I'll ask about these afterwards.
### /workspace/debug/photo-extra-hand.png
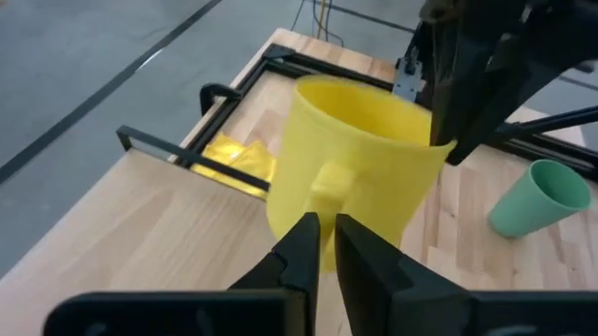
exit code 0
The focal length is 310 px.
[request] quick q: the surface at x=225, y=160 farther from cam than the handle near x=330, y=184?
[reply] yes
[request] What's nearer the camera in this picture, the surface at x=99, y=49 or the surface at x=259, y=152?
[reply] surface at x=259, y=152
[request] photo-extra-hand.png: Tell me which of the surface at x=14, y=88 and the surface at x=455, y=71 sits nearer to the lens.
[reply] surface at x=455, y=71
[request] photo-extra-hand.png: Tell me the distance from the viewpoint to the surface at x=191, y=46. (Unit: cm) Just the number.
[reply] 214.1
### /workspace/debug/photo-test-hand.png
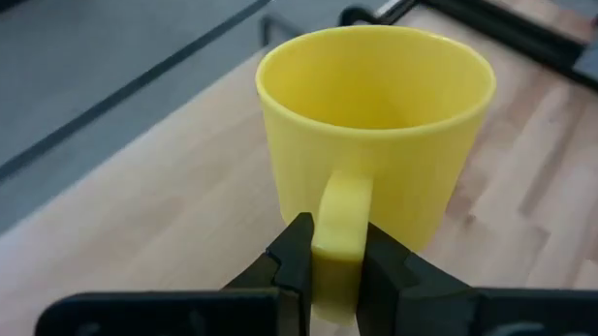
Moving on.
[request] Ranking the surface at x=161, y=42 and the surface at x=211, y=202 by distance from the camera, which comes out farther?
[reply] surface at x=161, y=42
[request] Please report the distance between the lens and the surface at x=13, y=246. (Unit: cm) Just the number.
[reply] 21.2
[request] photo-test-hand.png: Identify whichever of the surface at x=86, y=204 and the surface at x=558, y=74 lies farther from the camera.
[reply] surface at x=558, y=74
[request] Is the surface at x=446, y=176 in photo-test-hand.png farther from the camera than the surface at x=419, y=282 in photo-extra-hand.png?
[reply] yes
